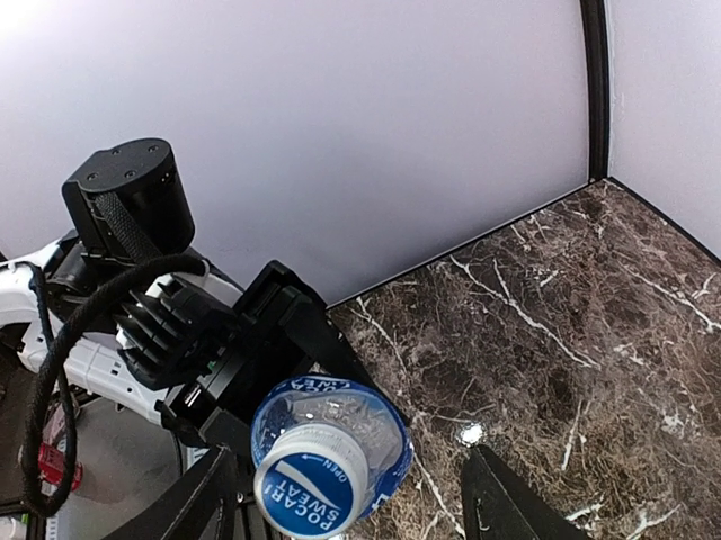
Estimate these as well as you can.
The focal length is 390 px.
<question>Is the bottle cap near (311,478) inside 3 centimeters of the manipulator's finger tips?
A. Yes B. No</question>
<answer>A</answer>
